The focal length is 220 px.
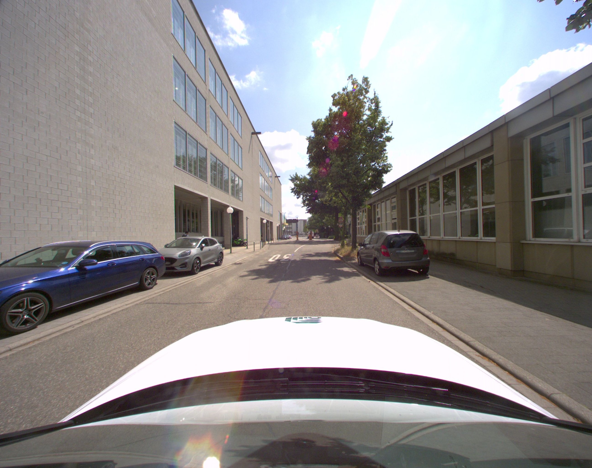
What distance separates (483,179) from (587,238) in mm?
3923

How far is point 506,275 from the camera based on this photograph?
22.5 ft

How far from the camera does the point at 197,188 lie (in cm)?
1716

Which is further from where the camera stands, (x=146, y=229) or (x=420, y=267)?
(x=146, y=229)

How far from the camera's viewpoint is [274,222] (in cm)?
5981

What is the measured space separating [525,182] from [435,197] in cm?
485

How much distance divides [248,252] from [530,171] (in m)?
17.5

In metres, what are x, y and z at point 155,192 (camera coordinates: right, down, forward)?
(-8.05, -2.21, 12.35)

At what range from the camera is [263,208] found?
44.2m

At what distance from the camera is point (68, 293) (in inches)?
170

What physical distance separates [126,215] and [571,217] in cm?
1566

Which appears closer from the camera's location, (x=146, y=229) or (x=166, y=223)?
(x=146, y=229)

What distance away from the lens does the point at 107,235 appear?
9.27m

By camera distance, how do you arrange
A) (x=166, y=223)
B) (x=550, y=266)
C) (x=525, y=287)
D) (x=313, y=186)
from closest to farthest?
(x=525, y=287)
(x=550, y=266)
(x=166, y=223)
(x=313, y=186)

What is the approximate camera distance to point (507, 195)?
680 cm

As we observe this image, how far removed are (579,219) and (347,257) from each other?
9.10 meters

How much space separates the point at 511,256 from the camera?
22.2ft

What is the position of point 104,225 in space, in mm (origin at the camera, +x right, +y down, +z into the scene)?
(-8085, -301, 9130)

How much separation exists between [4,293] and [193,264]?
5.43m

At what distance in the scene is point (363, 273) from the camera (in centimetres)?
856

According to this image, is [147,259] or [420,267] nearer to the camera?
[147,259]

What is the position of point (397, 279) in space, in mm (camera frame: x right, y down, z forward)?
(3111, 1483, 7077)

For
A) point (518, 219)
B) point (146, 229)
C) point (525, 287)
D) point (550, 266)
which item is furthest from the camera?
point (146, 229)
